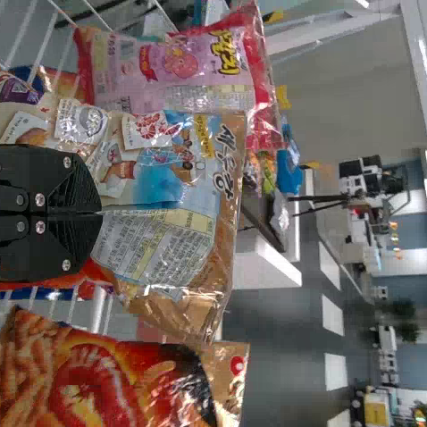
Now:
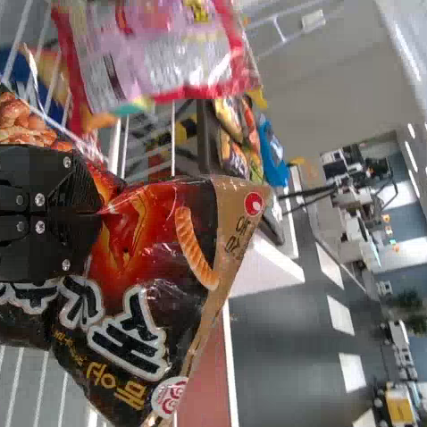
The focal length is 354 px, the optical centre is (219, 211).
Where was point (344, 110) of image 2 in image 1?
[368, 120]
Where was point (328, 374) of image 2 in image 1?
[311, 372]
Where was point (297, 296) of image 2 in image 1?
[293, 292]
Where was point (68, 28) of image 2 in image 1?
[88, 58]
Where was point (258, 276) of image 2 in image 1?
[257, 277]
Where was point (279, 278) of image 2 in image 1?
[277, 280]
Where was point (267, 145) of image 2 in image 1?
[284, 153]
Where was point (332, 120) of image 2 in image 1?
[354, 128]
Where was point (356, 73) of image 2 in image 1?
[386, 86]
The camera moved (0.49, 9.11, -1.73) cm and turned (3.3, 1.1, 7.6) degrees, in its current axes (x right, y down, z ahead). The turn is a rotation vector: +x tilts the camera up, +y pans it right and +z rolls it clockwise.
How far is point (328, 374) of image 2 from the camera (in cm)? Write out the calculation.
Match in image 1: (311, 372)
Lens distortion: small
Corrected for the turn = (311, 372) rotated by (-3.3, -1.1, -7.6) degrees = (328, 383)
Shift in y = 383 − 374 = 9 px, too small to triangulate
Estimated depth ≈ 442.9 cm
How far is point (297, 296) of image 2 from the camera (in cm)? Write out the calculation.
Match in image 1: (293, 292)
Lens distortion: small
Corrected for the turn = (293, 292) rotated by (-3.3, -1.1, -7.6) degrees = (298, 303)
Shift in y = 303 − 296 = 7 px, too small to triangulate
Estimated depth ≈ 425.7 cm
